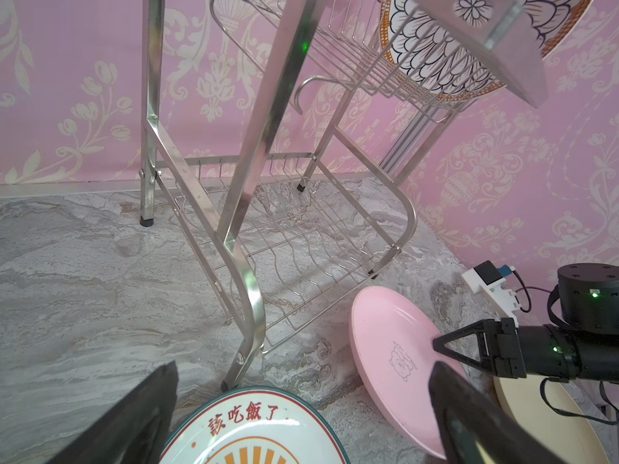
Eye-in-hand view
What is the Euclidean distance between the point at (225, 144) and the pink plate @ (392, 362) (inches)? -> Around 16.4 in.
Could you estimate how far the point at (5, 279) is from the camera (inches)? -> Depth: 9.7 in.
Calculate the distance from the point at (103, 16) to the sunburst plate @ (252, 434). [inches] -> They're about 16.8 in apart.
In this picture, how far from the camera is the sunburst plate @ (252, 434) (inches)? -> 10.1 in, roughly.
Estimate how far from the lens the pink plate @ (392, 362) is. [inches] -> Around 13.8 in.
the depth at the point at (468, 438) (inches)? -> Depth: 3.2 in.
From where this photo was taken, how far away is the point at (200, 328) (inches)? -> Roughly 11.8 in.
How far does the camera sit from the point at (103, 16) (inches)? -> 10.3 in, roughly.
